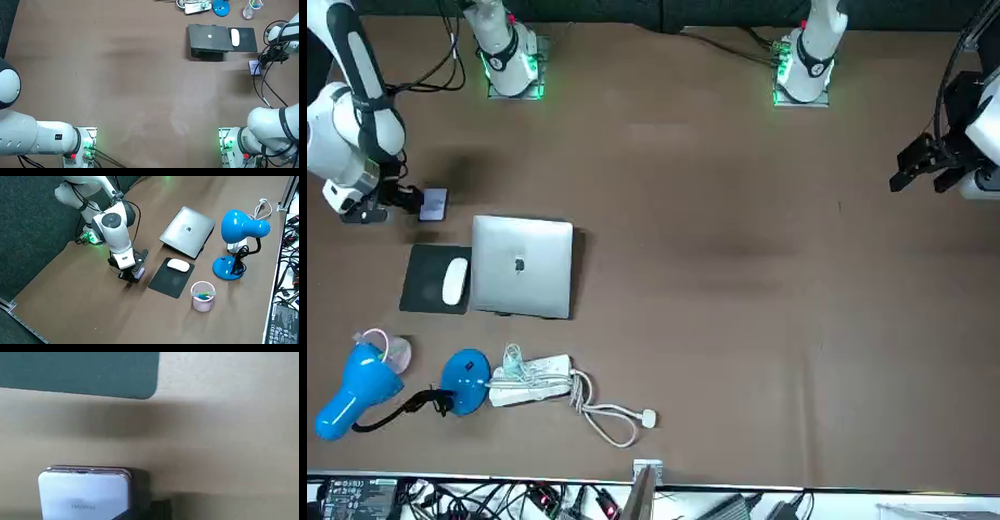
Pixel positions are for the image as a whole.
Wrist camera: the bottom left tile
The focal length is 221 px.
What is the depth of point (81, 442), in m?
0.178
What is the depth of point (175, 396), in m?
0.167
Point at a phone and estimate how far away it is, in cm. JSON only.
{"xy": [83, 500], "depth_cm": 17.3}
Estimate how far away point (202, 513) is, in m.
0.190
